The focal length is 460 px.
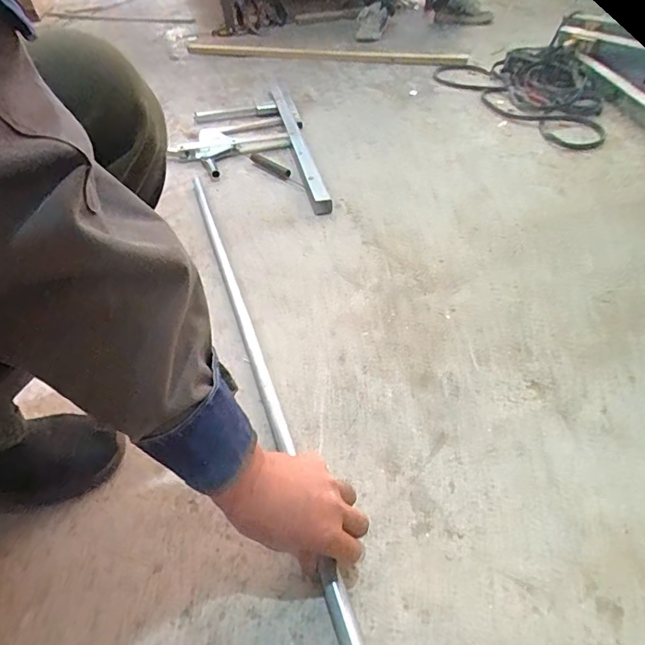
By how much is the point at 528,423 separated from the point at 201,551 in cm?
39.3

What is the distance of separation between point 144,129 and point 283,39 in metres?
2.147

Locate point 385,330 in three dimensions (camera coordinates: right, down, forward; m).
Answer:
(0.093, 0.012, 0.680)

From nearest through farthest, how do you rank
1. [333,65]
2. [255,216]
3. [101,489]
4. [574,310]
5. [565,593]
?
1. [565,593]
2. [101,489]
3. [574,310]
4. [255,216]
5. [333,65]

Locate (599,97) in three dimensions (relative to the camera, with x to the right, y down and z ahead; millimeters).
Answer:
(730, -595, 1215)

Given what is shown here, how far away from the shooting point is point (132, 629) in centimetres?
41.4

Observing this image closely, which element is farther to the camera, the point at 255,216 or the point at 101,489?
the point at 255,216

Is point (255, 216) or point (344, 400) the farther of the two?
point (255, 216)

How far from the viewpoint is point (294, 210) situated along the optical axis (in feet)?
3.141

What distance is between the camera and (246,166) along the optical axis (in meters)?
1.114

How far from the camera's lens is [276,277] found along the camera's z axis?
0.798 m

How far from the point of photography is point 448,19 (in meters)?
2.053

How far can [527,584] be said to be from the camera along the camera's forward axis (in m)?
0.423

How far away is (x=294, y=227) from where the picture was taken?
2.979 ft

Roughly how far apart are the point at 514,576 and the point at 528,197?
0.779 metres

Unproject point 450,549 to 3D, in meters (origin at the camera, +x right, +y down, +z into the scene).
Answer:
(0.125, 0.222, 0.451)

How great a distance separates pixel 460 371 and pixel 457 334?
6.9 cm

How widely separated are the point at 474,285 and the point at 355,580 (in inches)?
18.82

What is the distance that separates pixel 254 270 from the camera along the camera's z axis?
2.692 feet

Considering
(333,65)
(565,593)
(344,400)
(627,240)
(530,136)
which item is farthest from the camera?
(333,65)

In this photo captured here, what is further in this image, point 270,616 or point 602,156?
point 602,156

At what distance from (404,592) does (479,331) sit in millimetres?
369

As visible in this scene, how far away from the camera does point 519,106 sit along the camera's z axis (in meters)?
1.289
